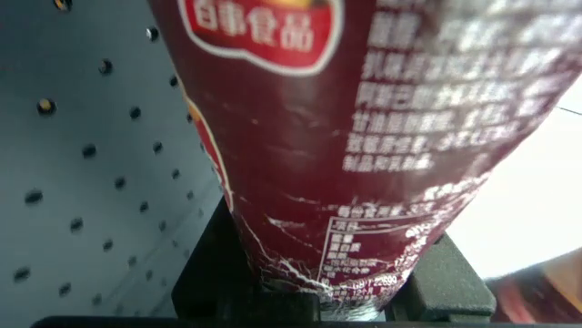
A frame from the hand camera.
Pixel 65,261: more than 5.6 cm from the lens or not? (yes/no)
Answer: Yes.
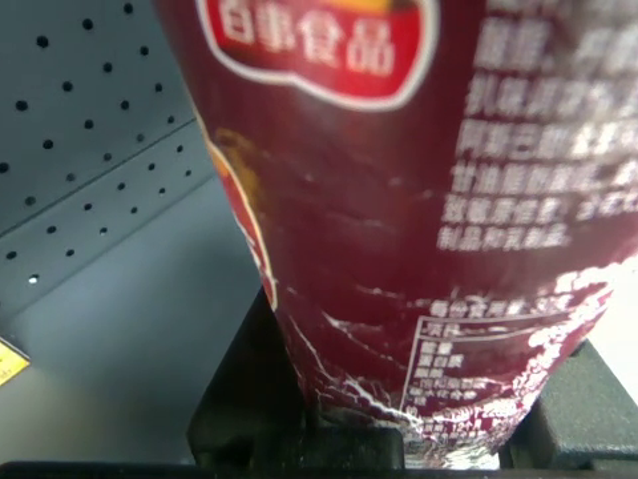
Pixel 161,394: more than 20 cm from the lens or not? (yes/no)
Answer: Yes.
